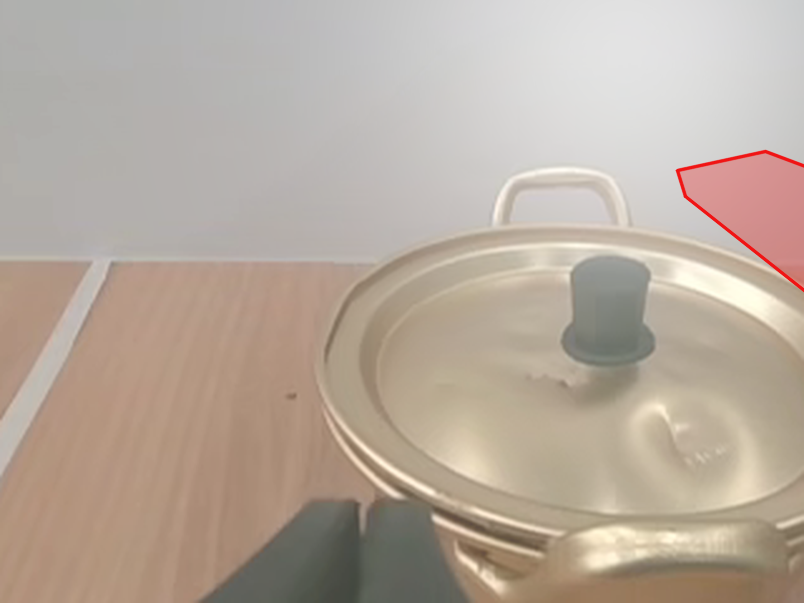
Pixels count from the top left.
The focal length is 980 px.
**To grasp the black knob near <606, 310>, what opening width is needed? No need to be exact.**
around 2 centimetres

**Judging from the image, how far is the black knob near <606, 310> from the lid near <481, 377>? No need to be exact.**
around 4 centimetres

